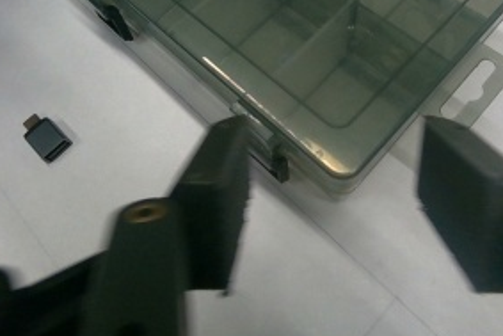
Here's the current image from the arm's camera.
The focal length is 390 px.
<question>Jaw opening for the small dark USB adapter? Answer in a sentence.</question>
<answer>The true width of the small dark USB adapter is 1.5 centimetres.</answer>
